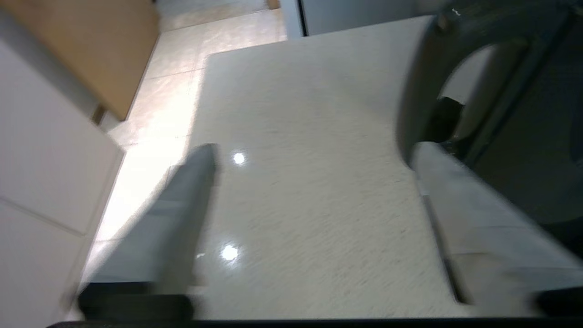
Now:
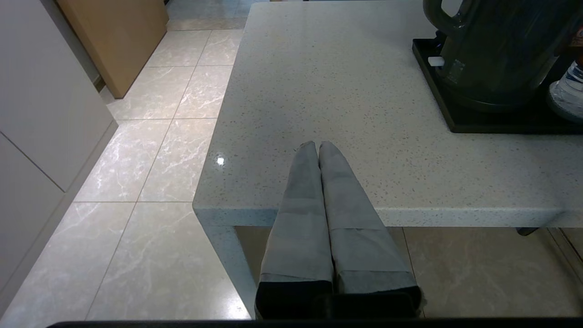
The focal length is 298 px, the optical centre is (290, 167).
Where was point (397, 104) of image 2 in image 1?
[382, 230]
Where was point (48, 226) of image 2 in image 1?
[74, 273]
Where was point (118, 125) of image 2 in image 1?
[126, 151]
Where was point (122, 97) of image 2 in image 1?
[125, 119]
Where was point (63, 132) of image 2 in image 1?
[69, 179]
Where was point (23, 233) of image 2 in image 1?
[52, 287]
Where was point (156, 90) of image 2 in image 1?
[157, 106]
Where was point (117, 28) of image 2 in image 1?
[106, 48]
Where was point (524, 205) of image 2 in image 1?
out of view
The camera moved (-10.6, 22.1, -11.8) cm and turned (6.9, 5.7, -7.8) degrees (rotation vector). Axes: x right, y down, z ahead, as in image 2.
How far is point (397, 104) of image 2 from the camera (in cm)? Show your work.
Match in image 1: (382, 230)
Lens distortion: small
Corrected for the turn = (382, 230) rotated by (-6.9, -5.7, 7.8) degrees = (341, 277)
Parallax in y = 277 - 104 = 173 px
Pixels from centre = 277 - 167 = 110 px
Depth = (focal length × move down - pixels from centre × move ahead) / parallax = (298 × 22.1 - 110 × (-11.8)) / 173 = (6585.8 - (-1298)) / 173 = 7883.8 / 173 = 45.6 cm
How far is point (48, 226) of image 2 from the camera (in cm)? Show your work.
Match in image 1: (74, 273)
Lens distortion: small
Corrected for the turn = (74, 273) rotated by (-6.9, -5.7, 7.8) degrees = (-5, 289)
Parallax in y = 289 - 226 = 63 px
Pixels from centre = 289 - 167 = 122 px
Depth = (focal length × move down - pixels from centre × move ahead) / parallax = (298 × 22.1 - 122 × (-11.8)) / 63 = (6585.8 - (-1439.6)) / 63 = 8025.4 / 63 = 127.4 cm
